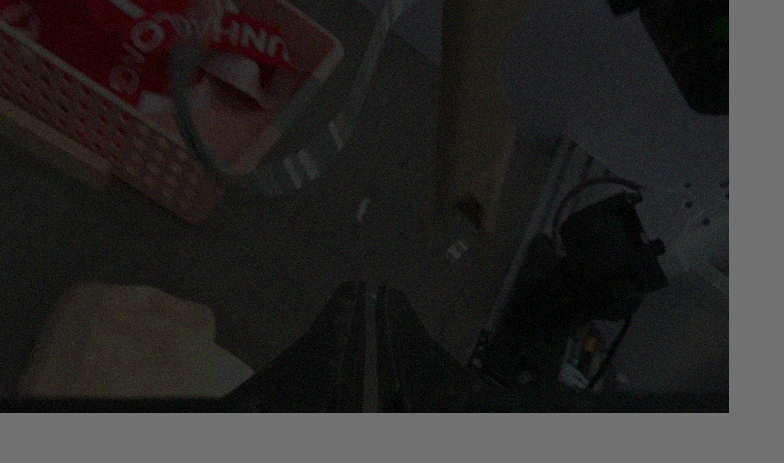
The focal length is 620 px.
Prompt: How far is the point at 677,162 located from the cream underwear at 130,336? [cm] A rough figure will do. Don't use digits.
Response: sixty-nine centimetres

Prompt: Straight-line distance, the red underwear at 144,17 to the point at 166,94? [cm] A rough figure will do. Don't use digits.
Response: seven centimetres

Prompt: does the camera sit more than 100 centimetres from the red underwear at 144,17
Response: no

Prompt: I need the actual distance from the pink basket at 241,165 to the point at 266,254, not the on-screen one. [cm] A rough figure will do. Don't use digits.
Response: ten centimetres

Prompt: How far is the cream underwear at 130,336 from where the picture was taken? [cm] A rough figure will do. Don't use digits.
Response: thirty-seven centimetres

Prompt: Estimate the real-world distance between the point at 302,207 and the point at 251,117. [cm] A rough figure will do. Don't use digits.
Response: ten centimetres

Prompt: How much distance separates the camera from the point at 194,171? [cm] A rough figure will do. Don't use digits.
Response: forty-three centimetres

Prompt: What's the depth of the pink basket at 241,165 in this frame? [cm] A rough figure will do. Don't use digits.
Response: forty-three centimetres

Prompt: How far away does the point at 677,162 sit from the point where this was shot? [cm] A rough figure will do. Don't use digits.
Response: seventy-eight centimetres

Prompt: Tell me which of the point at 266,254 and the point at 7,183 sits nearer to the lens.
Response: the point at 7,183

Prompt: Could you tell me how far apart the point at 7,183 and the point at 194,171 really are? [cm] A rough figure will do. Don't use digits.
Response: thirteen centimetres

